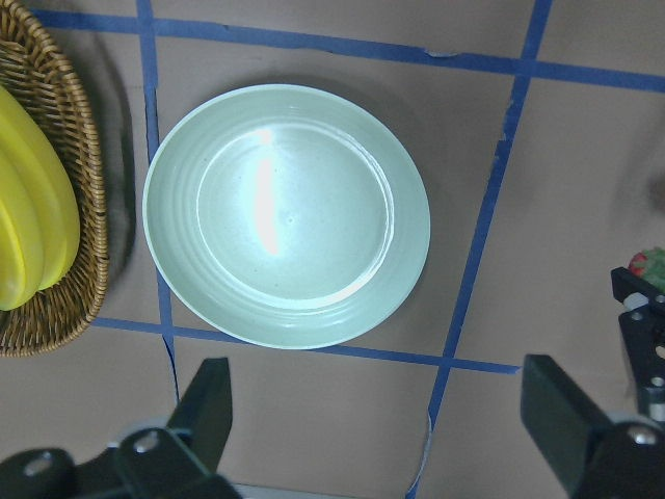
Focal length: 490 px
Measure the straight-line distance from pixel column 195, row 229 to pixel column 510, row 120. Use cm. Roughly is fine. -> 23 cm
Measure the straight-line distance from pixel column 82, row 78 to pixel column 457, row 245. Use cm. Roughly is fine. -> 28 cm
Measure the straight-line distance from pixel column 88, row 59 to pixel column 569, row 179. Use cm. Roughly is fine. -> 33 cm
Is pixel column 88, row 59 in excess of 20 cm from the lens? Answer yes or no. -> Yes
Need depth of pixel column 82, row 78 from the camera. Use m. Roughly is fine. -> 0.32 m
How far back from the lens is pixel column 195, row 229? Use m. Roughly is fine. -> 0.35 m
